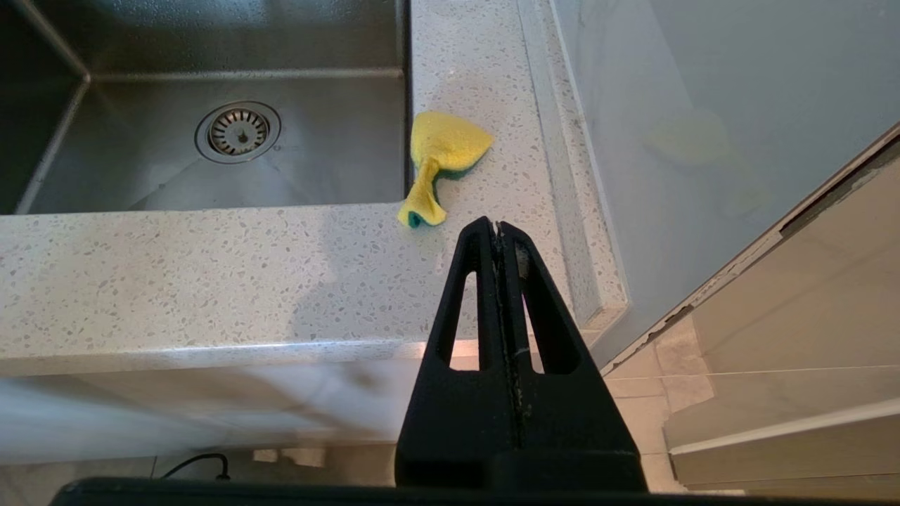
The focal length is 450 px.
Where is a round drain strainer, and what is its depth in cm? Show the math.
Pixel: (239, 128)
Edge pixels: (195, 139), (280, 125)
Size in pixels = √((280 − 195)² + (139 − 125)²) = 86 px
Actual size ≈ 11.4 cm
Distance from the camera = focal length × actual size / size in pixels = 450 × 11.4 / 86 = 59.7 cm
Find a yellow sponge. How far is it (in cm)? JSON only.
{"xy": [448, 143], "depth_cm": 29.6}
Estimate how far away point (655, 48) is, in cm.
19.6
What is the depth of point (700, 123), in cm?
16.9
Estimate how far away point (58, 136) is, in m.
0.601
